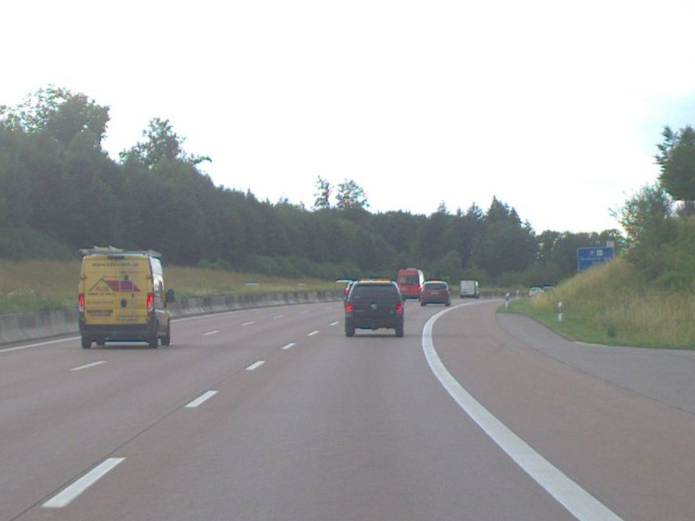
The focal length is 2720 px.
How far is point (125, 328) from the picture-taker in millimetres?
70204

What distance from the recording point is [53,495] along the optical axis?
2080 centimetres

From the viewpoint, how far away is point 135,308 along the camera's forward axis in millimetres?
70178

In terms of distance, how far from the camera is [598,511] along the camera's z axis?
63.7 ft
